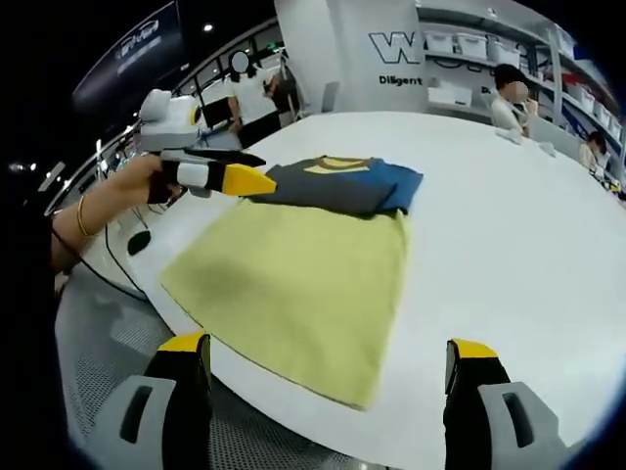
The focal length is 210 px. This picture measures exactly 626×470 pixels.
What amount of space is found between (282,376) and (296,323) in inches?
2.24

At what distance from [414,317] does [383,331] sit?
0.033 metres

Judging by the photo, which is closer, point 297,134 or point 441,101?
point 297,134

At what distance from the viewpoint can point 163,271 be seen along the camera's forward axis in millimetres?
302

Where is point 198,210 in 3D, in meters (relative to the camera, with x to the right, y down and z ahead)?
(-0.318, -0.089, 0.445)

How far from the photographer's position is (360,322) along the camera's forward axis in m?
0.186

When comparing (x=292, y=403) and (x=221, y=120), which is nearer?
(x=292, y=403)

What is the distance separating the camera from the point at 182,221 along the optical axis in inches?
16.66

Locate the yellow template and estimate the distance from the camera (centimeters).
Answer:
(293, 284), 23.3 centimeters

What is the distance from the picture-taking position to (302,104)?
2.146 meters

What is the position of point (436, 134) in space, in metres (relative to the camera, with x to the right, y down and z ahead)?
(0.370, -0.365, 0.536)

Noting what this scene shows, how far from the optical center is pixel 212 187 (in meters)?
0.163

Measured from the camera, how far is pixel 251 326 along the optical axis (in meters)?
0.202

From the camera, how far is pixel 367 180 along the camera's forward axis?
357mm

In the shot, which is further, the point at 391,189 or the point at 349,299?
the point at 391,189

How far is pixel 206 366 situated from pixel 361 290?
166 mm

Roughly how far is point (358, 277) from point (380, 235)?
71 millimetres

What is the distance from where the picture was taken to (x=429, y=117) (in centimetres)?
74.1
